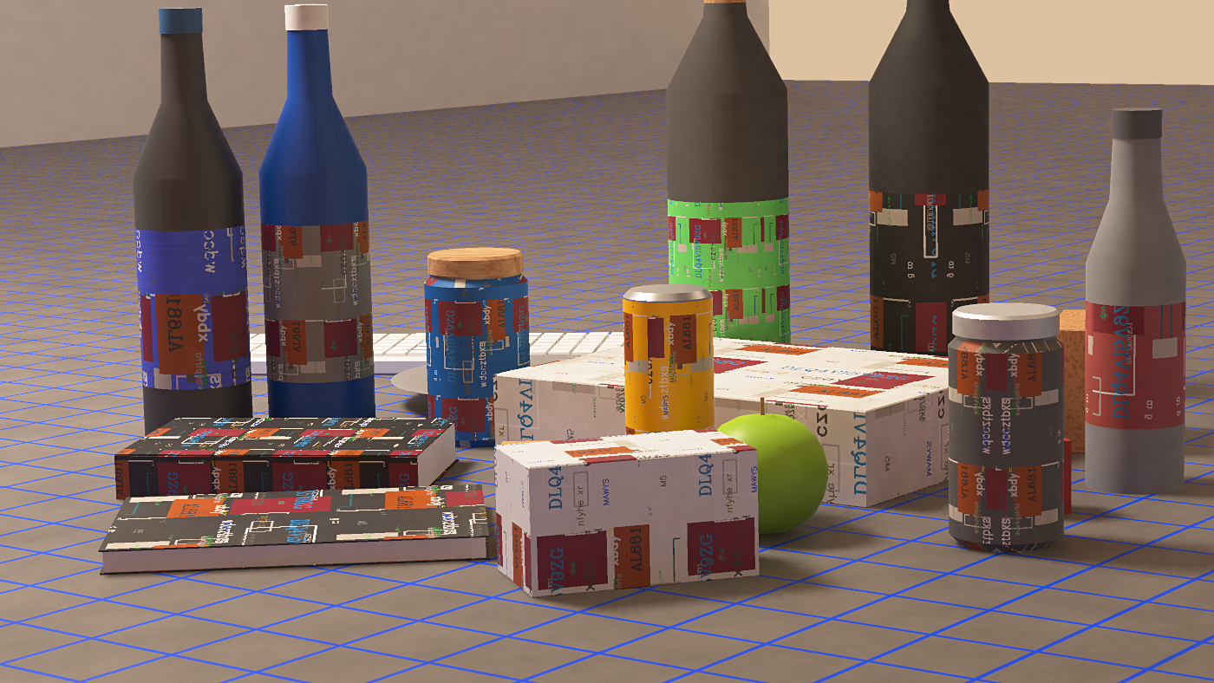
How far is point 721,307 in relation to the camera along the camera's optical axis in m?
1.875

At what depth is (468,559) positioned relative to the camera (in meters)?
1.454

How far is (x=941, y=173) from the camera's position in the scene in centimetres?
189.3

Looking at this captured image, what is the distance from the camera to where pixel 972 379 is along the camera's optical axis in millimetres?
1432

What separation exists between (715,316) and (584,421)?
0.220 metres

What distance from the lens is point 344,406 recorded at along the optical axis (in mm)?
1840

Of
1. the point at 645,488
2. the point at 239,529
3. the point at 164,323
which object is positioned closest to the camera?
the point at 645,488

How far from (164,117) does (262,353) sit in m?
0.367

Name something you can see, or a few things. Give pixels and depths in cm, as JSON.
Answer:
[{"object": "book", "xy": [296, 530], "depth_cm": 147.9}]

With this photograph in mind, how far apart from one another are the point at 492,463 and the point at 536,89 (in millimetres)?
4566

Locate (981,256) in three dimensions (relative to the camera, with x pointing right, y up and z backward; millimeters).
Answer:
(273, 62, -1918)

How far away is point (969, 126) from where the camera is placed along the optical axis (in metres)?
1.896

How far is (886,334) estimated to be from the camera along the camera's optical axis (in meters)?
1.927

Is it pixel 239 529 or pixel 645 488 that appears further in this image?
pixel 239 529

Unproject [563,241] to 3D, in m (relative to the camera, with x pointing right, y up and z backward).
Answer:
(-0.052, 0.118, -3.097)

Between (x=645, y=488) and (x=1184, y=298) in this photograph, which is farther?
(x=1184, y=298)

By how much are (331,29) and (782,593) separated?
444.8cm

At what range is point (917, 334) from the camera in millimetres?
1912
